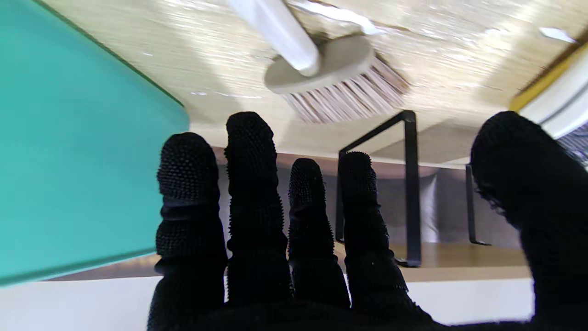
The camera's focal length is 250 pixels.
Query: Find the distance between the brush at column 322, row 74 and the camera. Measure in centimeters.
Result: 15.3
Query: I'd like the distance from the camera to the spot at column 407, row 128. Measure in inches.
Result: 9.8
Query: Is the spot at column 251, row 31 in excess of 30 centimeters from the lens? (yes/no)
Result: no
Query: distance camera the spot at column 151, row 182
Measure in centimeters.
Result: 21.2
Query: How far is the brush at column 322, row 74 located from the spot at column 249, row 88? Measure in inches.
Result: 3.5
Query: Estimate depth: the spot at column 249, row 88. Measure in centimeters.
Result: 22.0
